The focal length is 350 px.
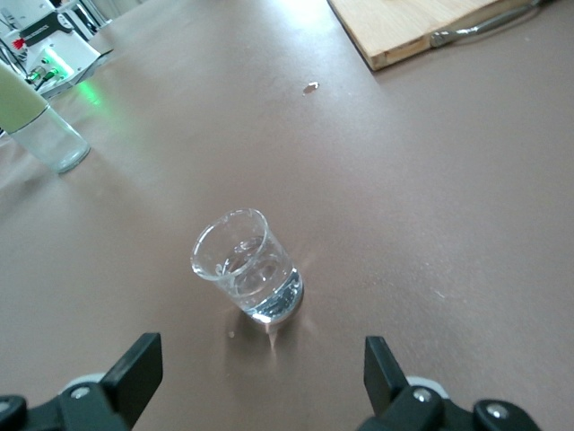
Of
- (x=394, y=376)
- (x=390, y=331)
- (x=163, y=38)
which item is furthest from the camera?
(x=163, y=38)

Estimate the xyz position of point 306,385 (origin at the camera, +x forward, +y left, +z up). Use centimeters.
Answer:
(18.6, -0.9, -9.1)

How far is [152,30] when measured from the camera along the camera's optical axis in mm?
1024

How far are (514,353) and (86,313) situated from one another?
314 mm

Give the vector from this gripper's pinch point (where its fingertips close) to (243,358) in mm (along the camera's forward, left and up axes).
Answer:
(47, 17, -27)

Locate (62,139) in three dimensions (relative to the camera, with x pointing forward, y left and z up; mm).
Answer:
(530, 350, 119)

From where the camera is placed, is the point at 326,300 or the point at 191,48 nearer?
the point at 326,300

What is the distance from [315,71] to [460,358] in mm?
358

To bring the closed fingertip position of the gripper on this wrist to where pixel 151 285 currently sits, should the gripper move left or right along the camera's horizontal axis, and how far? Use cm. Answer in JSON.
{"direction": "left", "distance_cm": 10.5}

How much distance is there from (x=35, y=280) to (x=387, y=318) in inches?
14.68

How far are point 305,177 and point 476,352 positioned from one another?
18.3 cm

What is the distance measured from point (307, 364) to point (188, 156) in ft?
0.963

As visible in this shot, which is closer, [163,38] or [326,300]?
[326,300]

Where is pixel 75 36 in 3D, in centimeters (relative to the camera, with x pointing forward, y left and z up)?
(94.3, 58.6, 49.6)

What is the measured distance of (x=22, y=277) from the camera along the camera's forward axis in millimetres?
385

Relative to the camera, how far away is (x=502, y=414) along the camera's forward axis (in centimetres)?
9.4

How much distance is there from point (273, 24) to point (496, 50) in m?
0.402

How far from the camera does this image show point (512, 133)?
0.239 metres

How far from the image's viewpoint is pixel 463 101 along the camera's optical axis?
0.918 ft

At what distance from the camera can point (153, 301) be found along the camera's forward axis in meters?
0.275

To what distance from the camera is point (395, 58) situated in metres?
0.352

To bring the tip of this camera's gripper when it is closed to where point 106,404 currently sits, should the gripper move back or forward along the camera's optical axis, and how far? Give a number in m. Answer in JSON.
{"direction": "back", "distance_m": 0.066}

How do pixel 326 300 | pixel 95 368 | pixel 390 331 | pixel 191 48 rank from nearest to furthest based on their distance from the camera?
pixel 390 331
pixel 326 300
pixel 95 368
pixel 191 48

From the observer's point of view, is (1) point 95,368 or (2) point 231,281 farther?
(1) point 95,368

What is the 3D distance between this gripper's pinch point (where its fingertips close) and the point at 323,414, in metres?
0.049

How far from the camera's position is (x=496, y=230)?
199 mm

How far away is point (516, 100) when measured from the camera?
0.847 feet
